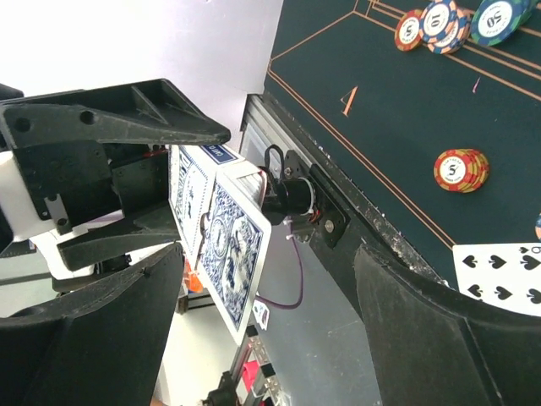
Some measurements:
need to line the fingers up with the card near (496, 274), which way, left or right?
right
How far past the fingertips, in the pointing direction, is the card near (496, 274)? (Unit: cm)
7.2 cm
